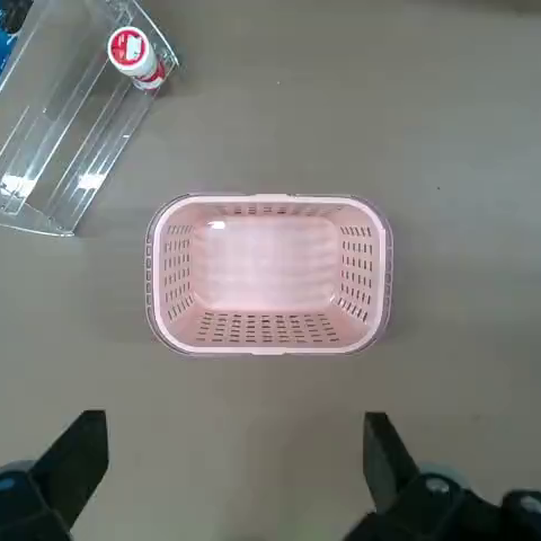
Input: For the pink lattice basket, is its width over 300mm?
A. No B. Yes
Output: A.
Input: Let me know the length of the pink lattice basket.
A. 301mm B. 1675mm C. 533mm D. 945mm
Output: A.
Input: What's the depth to the pink lattice basket?
A. 609mm B. 2742mm C. 1292mm D. 287mm
Output: A.
